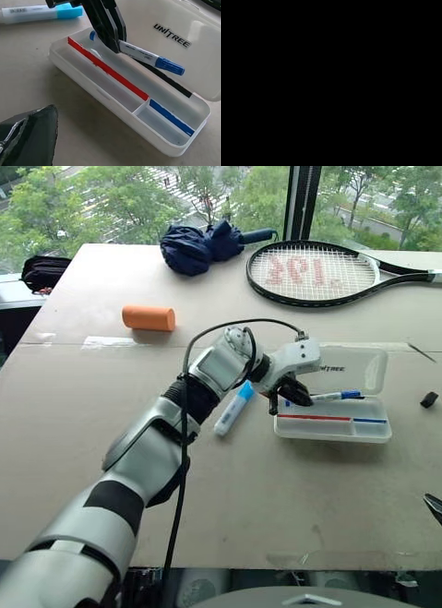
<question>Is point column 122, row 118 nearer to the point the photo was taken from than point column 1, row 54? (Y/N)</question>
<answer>Y</answer>
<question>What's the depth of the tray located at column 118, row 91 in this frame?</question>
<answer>11.2 inches</answer>
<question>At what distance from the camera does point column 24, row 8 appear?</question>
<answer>13.7 inches</answer>
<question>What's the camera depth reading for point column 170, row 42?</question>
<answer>12.2 inches</answer>
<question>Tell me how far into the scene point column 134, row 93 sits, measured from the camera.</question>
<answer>11.3 inches</answer>
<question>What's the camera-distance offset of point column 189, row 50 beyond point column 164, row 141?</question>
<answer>2.3 inches</answer>
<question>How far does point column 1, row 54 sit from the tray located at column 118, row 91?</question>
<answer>5.9 inches</answer>
